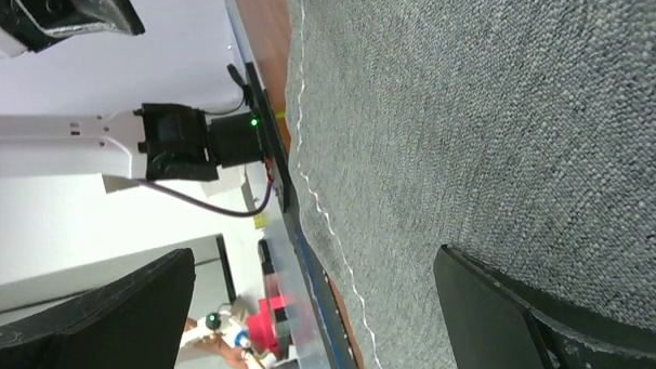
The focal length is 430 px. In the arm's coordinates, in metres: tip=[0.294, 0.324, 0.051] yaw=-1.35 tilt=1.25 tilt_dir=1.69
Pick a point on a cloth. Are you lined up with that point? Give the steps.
Cloth: pixel (472, 97)
Spot straight below the gripper: (425, 224)
Gap right in the image ~ 0.007 m
Gap up in the image ~ 0.057 m
Image right, in the arm's axes = (cos(yaw), sin(yaw)) = (cos(-1.35), sin(-1.35)) = (0.219, -0.976)
Image up, in the arm's axes = (-sin(yaw), cos(yaw)) = (0.976, 0.219)
Move = gap right * image right + gap up * image up = 0.007 * (0.219, -0.976) + 0.057 * (0.976, 0.219) = (0.057, 0.006) m
Goal = tip + move = (0.294, 0.324) + (0.057, 0.006) = (0.351, 0.330) m
Length of the move = sqrt(0.057**2 + 0.006**2) = 0.057 m
Lined up (within 0.02 m)? 0.057 >= 0.02, so no
